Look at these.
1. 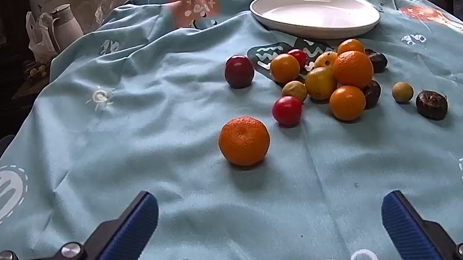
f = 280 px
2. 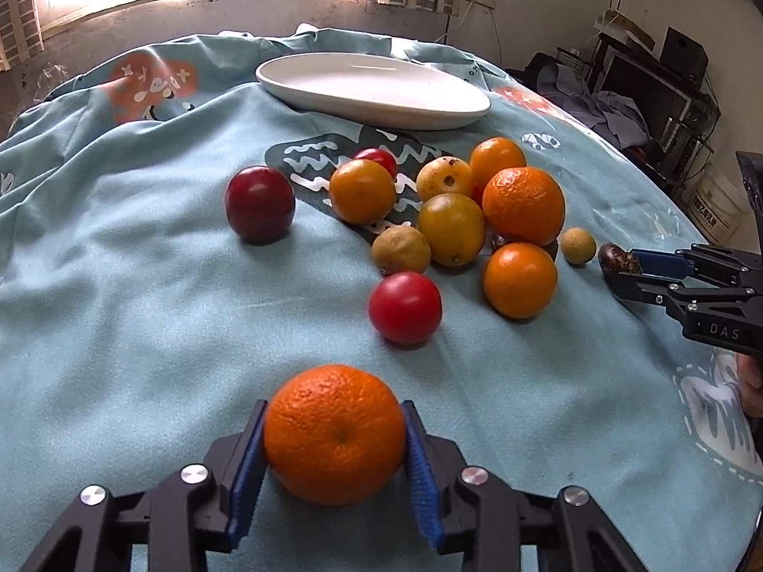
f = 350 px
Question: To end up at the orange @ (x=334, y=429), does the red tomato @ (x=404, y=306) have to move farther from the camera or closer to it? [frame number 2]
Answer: closer

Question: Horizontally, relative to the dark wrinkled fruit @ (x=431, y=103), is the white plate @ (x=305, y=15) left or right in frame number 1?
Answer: left

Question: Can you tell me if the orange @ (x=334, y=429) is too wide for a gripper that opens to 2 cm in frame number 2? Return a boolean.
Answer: true

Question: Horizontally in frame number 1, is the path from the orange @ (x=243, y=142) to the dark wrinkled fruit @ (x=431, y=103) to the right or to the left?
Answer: right

